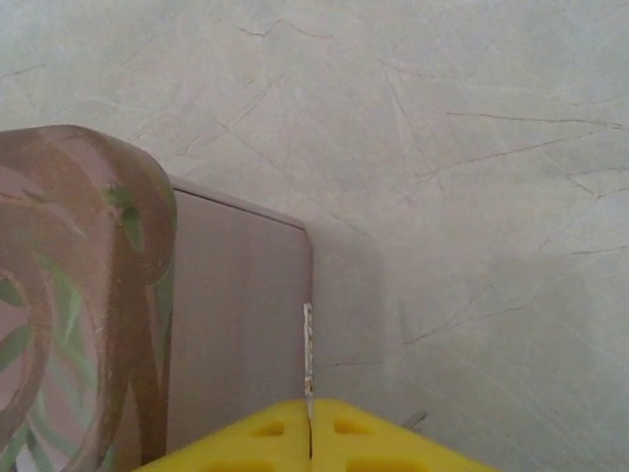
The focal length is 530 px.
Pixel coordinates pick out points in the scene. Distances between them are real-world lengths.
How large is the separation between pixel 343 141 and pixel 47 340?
0.335 feet

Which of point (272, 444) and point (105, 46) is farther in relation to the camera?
point (105, 46)

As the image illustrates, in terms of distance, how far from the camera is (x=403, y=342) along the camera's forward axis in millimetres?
143

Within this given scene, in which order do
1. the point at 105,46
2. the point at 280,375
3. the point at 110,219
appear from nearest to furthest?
the point at 110,219
the point at 280,375
the point at 105,46

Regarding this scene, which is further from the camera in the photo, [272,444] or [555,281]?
[555,281]

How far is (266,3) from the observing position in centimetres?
16.8

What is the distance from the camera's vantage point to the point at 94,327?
0.235 feet

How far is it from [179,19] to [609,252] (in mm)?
150

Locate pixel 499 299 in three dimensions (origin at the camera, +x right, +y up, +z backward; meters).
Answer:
(0.047, -0.016, -0.135)

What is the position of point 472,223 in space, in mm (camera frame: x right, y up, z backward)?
(41, 3, -140)

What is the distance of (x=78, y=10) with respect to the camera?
196 mm

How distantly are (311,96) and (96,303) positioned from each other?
10.5cm

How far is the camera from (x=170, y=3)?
0.596 ft

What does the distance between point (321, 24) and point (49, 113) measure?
0.110 m

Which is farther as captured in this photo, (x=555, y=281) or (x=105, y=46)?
(x=105, y=46)

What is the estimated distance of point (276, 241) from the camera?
13.0 centimetres

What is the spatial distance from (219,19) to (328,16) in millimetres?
39

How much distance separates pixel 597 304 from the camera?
128 mm

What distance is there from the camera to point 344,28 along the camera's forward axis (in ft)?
0.517

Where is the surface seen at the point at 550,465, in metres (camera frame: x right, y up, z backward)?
(0.057, -0.055, -0.128)

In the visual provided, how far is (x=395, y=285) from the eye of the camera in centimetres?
14.5

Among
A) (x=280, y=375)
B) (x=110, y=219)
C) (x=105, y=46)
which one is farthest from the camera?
(x=105, y=46)
